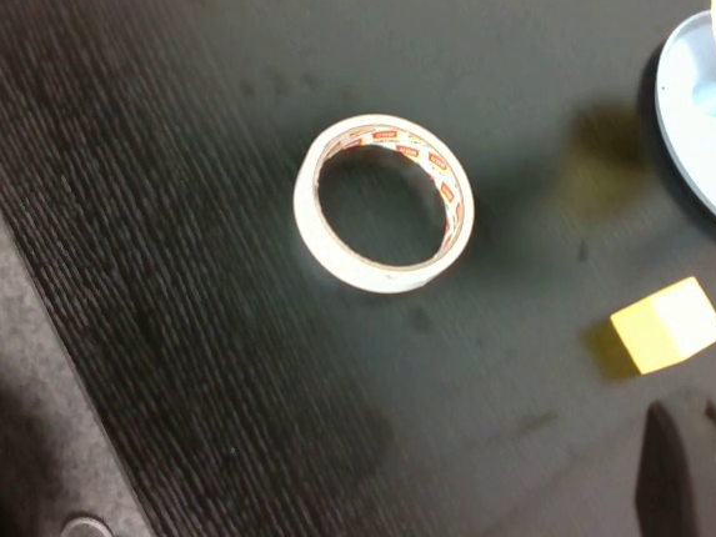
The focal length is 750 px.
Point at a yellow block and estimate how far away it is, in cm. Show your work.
Position in the image: (672, 324)
Endpoints: (626, 348), (711, 306)
Size in pixels = sqrt((711 - 626)**2 + (348 - 306)**2) = 95 px
True size ~ 4.7 cm
Distance from the camera = focal length * true size / size in pixels = 750 * 4.7 / 95 = 37.1 cm
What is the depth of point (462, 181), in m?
0.38
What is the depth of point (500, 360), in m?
0.37
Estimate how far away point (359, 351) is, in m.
0.35
